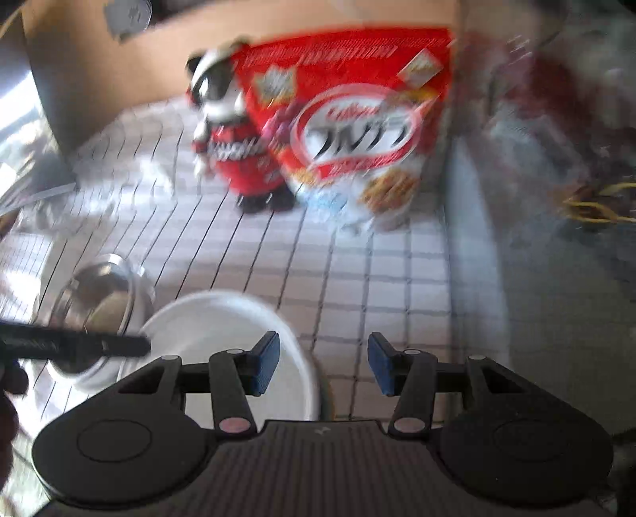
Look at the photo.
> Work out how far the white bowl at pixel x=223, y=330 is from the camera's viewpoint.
7.2 inches
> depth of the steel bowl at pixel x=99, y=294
13.0 inches
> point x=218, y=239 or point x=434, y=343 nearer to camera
Point x=434, y=343
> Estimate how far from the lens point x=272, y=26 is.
11.3 inches
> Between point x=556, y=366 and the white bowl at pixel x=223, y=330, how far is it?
7.5 inches
